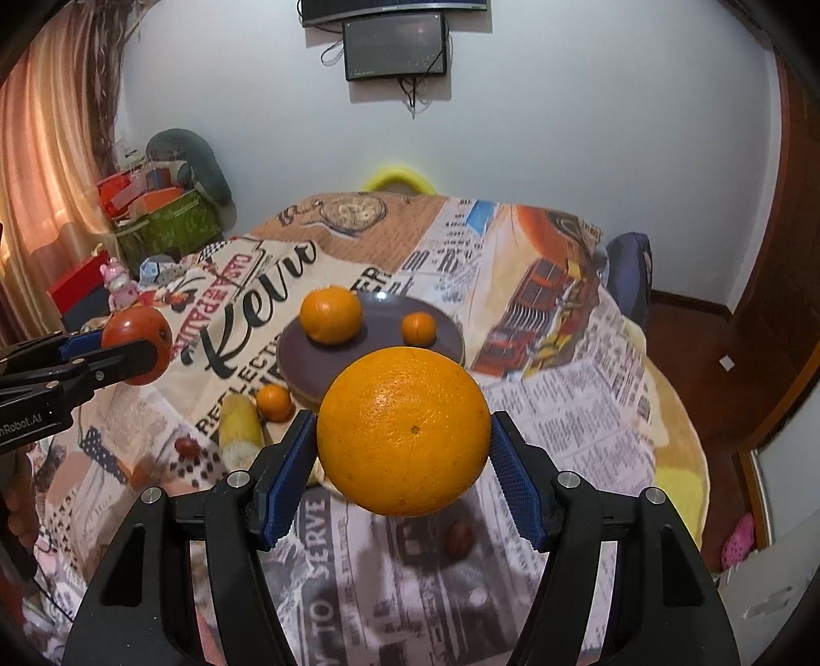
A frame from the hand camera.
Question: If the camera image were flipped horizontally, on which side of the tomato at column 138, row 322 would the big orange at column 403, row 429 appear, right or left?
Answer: left

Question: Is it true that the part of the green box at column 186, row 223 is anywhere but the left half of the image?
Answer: no

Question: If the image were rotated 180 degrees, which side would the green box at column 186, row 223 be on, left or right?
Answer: right

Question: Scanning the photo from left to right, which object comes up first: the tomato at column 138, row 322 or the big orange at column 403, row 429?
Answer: the tomato

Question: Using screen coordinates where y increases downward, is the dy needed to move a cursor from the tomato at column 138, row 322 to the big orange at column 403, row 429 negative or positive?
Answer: positive

